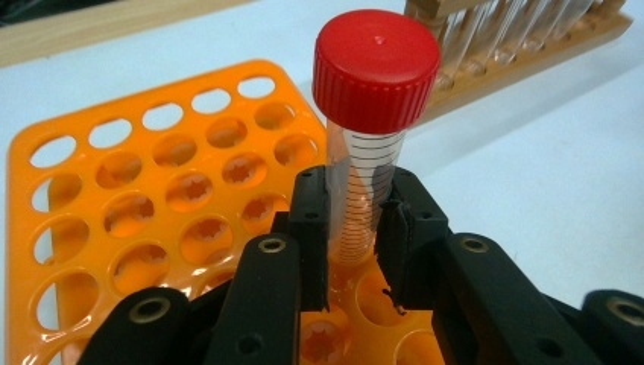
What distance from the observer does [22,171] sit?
5.09 inches

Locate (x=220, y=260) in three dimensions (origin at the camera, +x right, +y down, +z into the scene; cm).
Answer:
(-3.4, 2.6, 11.1)

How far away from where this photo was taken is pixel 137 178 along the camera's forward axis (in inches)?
5.07

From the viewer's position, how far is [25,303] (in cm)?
10.2

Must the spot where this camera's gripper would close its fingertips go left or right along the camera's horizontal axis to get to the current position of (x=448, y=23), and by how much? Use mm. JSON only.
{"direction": "right", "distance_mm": 60}

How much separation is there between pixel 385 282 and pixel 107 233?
3.83 inches

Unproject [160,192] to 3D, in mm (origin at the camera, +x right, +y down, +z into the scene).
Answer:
(-62, 3, 126)

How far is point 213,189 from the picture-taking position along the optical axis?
12.7 centimetres

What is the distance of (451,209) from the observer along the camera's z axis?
0.593 feet

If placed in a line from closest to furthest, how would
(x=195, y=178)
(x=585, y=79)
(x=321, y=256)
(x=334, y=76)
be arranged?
(x=334, y=76), (x=321, y=256), (x=195, y=178), (x=585, y=79)

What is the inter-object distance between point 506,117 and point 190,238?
21.0 centimetres

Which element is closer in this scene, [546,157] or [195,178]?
[195,178]

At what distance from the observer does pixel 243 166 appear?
13.7 cm

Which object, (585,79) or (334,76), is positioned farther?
(585,79)

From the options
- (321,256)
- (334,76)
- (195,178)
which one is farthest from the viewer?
(195,178)

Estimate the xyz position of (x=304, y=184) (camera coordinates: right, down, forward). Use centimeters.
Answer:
(-0.5, 0.0, 8.9)

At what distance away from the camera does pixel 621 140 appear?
213 millimetres

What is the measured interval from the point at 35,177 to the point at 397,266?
0.463 ft

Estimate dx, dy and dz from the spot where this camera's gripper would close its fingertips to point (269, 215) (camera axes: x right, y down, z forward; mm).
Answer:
(-29, 4, 10)

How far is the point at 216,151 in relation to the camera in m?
0.14

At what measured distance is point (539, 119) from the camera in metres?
0.22

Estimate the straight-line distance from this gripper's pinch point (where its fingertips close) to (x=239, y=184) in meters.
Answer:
0.05

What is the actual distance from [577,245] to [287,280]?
17.8cm

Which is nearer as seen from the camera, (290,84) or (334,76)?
(334,76)

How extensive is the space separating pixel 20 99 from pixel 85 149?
0.14 m

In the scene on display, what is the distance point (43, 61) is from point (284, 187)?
237mm

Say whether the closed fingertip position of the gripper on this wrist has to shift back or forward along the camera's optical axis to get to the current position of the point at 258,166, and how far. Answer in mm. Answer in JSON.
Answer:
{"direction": "forward", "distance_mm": 22}
